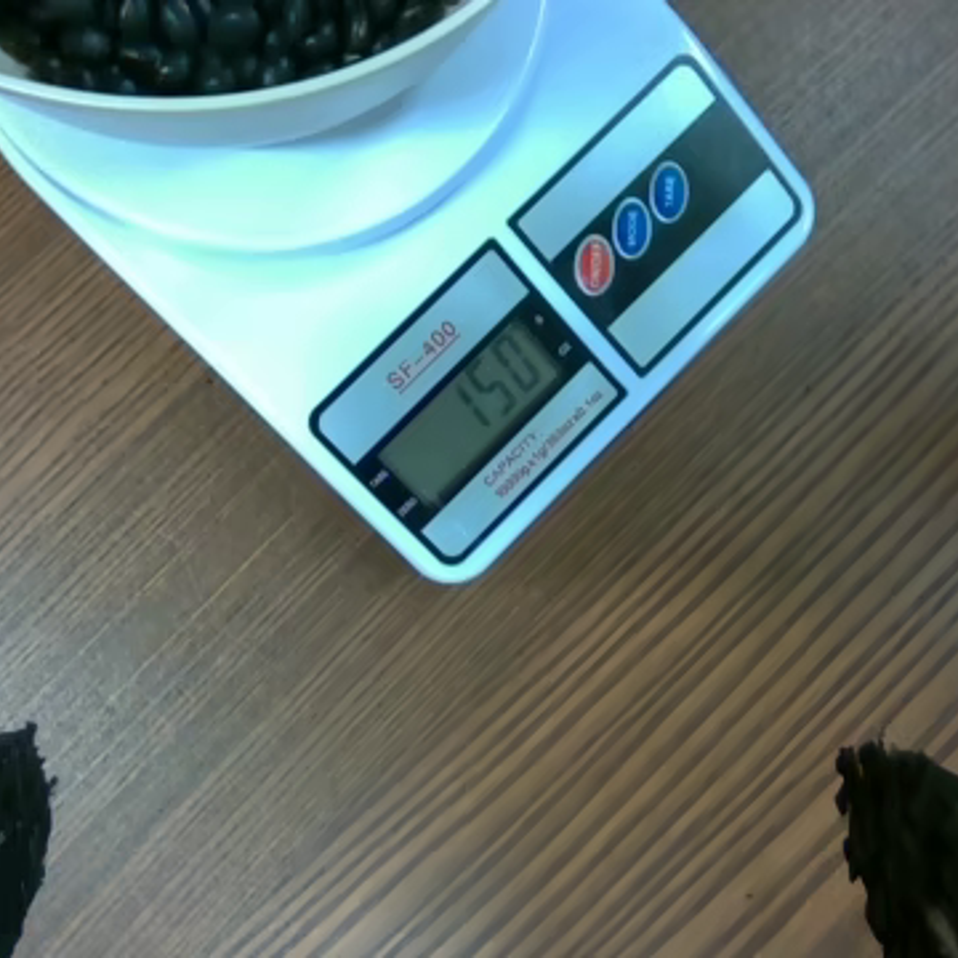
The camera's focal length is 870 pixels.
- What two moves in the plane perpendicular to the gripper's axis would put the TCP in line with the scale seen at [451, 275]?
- Left: 4 millimetres; up: 22 millimetres
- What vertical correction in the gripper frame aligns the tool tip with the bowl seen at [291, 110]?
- Up: 65 millimetres
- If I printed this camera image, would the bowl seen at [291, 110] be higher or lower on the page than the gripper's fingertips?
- Higher
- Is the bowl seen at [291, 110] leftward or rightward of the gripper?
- Left
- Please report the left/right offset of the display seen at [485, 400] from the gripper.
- Right: 5 millimetres
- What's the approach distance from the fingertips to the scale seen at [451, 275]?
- ~151 millimetres
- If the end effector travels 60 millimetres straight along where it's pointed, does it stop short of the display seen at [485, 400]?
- Yes
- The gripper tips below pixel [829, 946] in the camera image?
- No
